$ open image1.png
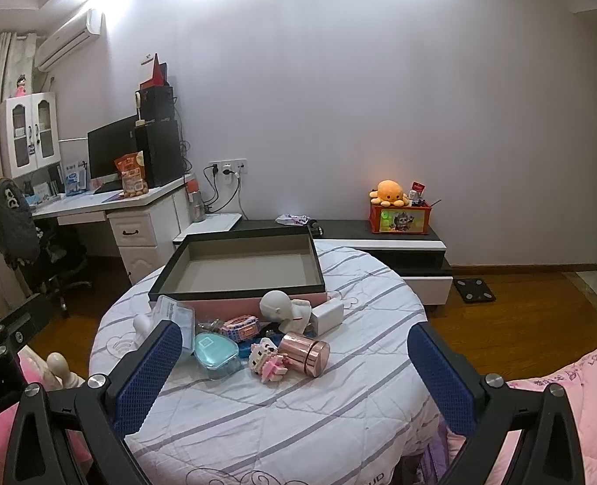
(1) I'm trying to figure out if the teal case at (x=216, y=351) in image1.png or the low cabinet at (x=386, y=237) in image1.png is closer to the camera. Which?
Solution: teal case
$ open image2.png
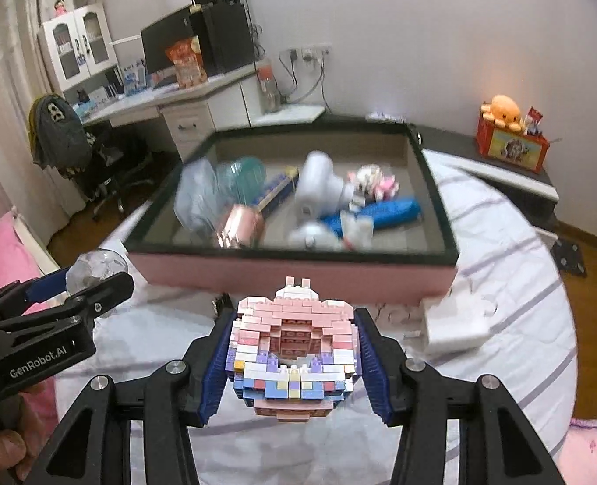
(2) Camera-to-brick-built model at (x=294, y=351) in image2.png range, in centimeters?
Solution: 10.4
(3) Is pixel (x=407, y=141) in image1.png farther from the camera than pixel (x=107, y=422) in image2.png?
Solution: Yes
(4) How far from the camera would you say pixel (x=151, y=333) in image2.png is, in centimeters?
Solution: 20.5
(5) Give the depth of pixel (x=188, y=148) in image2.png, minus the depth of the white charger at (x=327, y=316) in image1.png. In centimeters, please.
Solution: 80.7
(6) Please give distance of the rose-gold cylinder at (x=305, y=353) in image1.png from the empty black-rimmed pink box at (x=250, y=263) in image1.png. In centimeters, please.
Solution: 30.2
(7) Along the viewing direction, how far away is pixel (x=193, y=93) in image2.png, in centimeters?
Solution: 92.7
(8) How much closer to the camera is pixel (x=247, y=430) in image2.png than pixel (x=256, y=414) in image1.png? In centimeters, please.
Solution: 10.6
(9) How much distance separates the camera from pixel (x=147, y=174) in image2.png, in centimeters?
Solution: 199.8
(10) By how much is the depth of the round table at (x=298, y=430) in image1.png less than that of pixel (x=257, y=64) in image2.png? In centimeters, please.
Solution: 93.4
